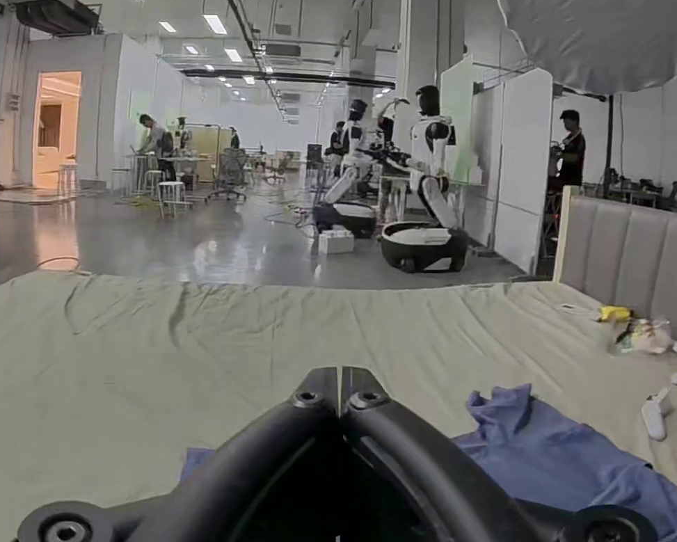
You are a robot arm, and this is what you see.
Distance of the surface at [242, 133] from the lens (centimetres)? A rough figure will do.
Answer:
The camera is 692 centimetres from the surface at [242, 133].
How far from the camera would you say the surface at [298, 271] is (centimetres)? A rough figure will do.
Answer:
Around 321 centimetres.
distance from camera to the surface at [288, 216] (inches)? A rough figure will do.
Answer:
About 216 inches.
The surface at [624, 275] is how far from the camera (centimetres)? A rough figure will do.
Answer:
107 centimetres from the camera.
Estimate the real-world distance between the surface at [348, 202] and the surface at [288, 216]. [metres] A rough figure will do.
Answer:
Approximately 1.32 metres.
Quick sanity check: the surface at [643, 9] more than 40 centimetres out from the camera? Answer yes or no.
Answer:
yes
